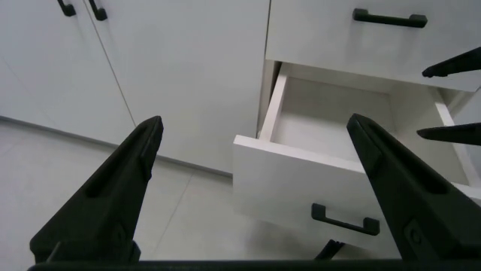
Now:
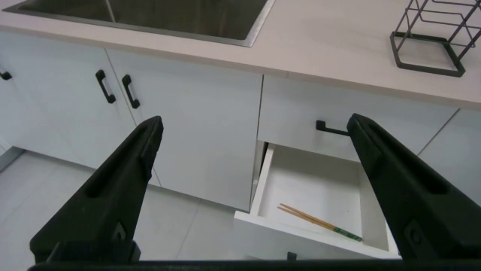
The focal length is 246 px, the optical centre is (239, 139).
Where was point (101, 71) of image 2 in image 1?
out of view
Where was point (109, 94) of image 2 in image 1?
[66, 4]
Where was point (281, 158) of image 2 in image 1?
[294, 103]
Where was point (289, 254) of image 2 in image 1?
[315, 206]
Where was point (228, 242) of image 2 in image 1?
[226, 218]
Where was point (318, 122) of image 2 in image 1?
[356, 11]
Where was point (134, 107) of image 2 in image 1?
[99, 19]
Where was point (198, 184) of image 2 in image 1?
[189, 142]
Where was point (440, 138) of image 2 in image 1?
out of view
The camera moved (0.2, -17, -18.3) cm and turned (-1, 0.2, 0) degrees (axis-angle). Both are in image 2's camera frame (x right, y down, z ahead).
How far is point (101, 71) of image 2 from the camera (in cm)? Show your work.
In image 1: out of view, so can't triangulate
Depth by eye ≈ 63.2 cm
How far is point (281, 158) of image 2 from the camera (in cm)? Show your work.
In image 1: (294, 103)
Lens distortion: small
With the camera's turn undone = (294, 103) rotated by (1, -0.2, 0) degrees = (293, 99)
Disparity in y = 99 - 158 = -59 px
Pixels from centre = 99 - 139 = -40 px
Depth = (focal length × move down - pixels from centre × move ahead) / disparity = (246 × (-17) - (-40) × (-18.3)) / (-59) = (-4182 - 732) / (-59) = -4914 / (-59) = 83.3 cm
